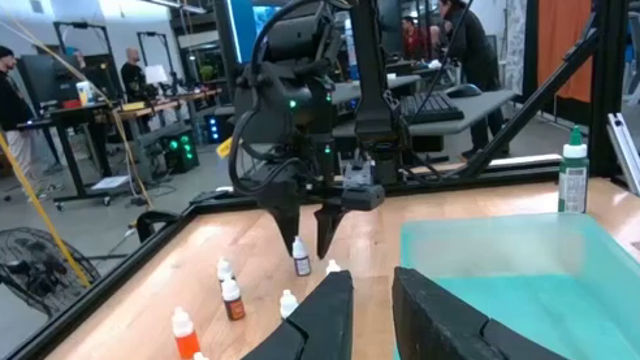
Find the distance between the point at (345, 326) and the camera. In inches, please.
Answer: Roughly 2.9 inches.
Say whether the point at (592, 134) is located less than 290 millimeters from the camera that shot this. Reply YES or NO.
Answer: NO
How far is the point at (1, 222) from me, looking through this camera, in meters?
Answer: 3.945 meters.
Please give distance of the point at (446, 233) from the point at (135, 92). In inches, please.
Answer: 167.7 inches
